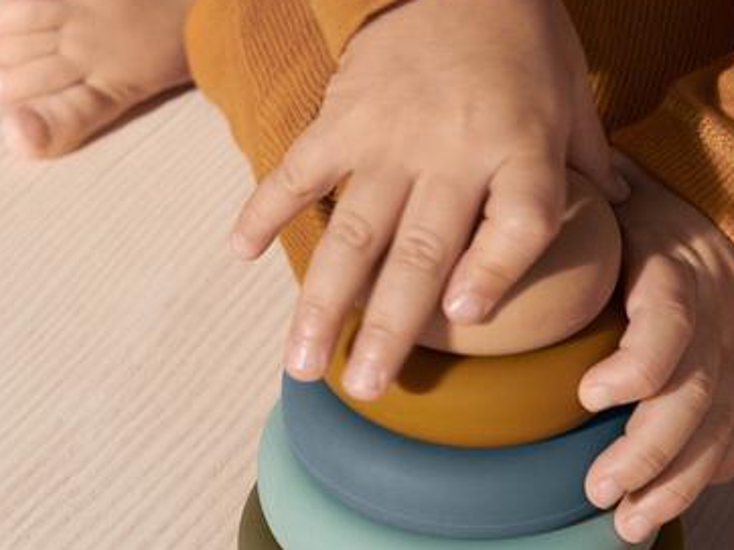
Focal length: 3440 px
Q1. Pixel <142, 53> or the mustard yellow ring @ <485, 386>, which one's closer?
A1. mustard yellow ring @ <485, 386>

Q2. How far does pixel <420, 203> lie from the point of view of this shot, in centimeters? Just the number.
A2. 77

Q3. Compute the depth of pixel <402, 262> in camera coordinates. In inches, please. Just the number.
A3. 30

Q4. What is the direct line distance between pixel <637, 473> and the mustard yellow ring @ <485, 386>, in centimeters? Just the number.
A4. 4

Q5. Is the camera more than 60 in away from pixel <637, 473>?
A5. no

